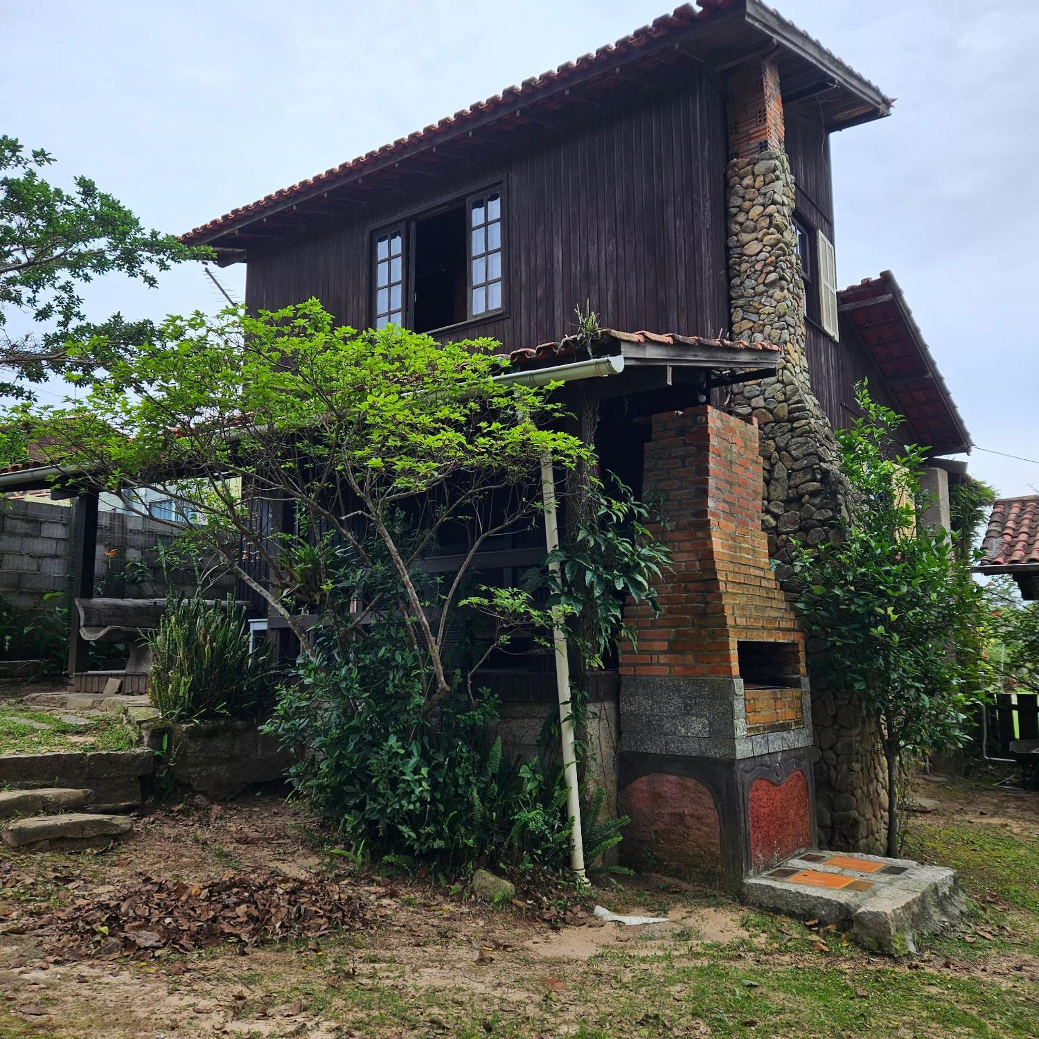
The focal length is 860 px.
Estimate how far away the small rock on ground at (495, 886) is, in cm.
504.3
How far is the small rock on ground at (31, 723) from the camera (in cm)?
677.3
